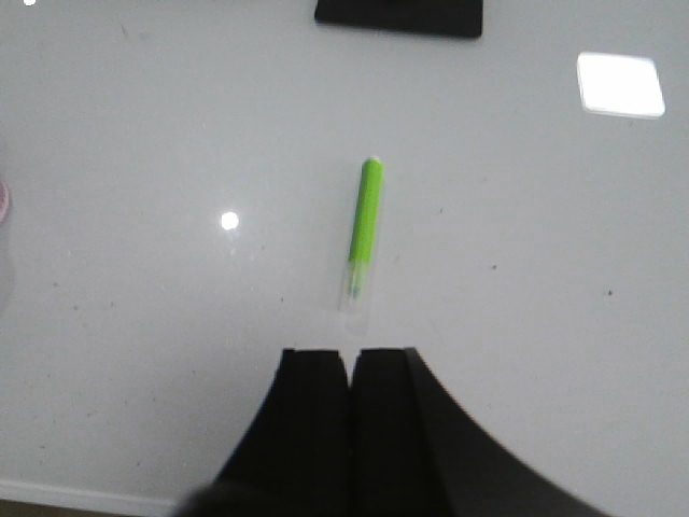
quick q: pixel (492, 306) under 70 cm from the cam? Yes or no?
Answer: yes
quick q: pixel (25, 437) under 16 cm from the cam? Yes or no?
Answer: no
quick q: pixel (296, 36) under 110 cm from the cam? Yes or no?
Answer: yes
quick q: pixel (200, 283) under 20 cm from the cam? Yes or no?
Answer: no
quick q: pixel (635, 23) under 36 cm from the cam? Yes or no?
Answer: no
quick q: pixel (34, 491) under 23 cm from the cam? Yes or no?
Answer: no
